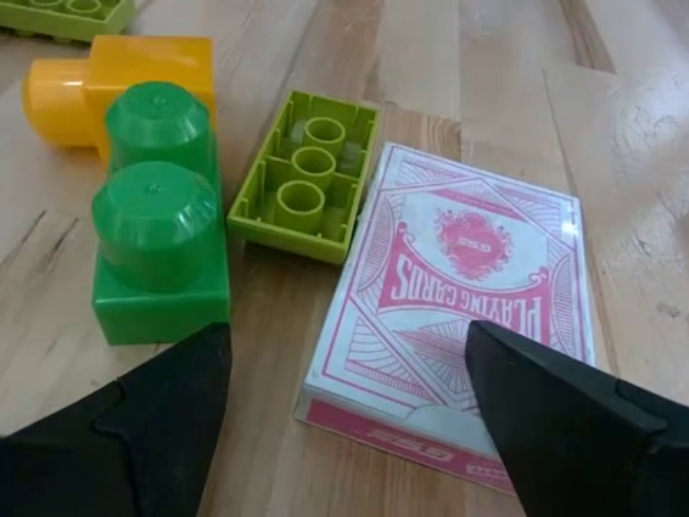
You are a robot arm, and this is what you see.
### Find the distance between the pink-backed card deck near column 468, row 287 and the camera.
11.8 cm

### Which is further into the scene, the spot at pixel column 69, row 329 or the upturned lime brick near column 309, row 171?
The upturned lime brick near column 309, row 171

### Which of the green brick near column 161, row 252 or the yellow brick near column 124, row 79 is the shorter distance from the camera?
The green brick

